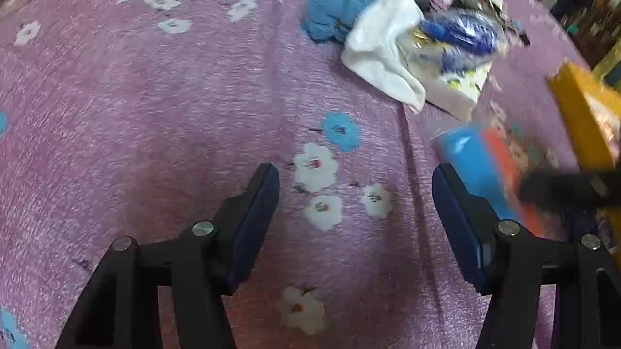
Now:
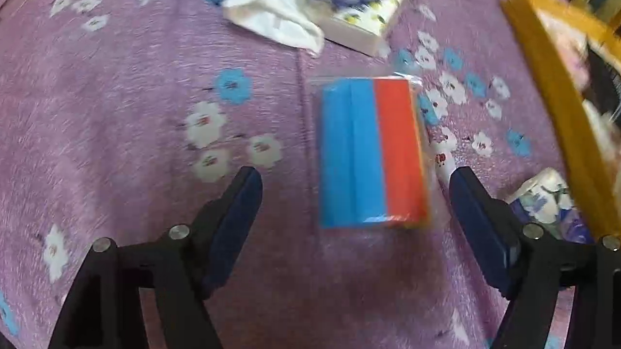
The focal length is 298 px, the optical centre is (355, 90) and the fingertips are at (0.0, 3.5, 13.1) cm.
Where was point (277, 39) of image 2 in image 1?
[384, 91]
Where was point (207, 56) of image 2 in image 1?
[311, 94]
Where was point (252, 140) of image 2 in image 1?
[365, 190]
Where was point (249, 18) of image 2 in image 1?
[360, 64]
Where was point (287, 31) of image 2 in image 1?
[393, 84]
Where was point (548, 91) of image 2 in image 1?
[588, 165]
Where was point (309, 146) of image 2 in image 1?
[419, 200]
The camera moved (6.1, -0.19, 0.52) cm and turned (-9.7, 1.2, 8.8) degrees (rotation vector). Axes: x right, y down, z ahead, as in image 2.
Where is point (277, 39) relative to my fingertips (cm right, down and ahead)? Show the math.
Match in image 1: (384, 91)
Lens distortion: small
Corrected for the turn = (384, 91) rotated by (9.7, -1.2, -8.8) degrees = (374, 36)
Shift in x = 374 - 277 = 97 px
Pixels from centre = 374 - 355 = 19 px
Depth = (focal length * move right - pixels from centre * move ahead) / shift = (298 * 6.1 - 19 * 0.52) / 97 = (1817.8 - 9.88) / 97 = 1807.92 / 97 = 18.6 cm
Right of the camera ~ -5.1 cm
Down from the camera ~ -3.3 cm
From the fingertips = (right, down, depth) - fingertips = (-5.1, -3.3, 18.6) - (0.0, 3.5, 13.1) = (-5.1, -6.8, 5.5) cm
Between the fingers? no
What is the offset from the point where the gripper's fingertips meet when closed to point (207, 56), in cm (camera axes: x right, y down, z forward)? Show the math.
Match in image 1: (311, 94)
Lens distortion: too large to triangulate
Depth ~ 16.9 cm
Right of the camera ~ -9.3 cm
Down from the camera ~ -2.1 cm
From the fingertips = (right, down, depth) - fingertips = (-9.3, -2.1, 16.9) - (0.0, 3.5, 13.1) = (-9.3, -5.6, 3.8) cm
Between the fingers? no
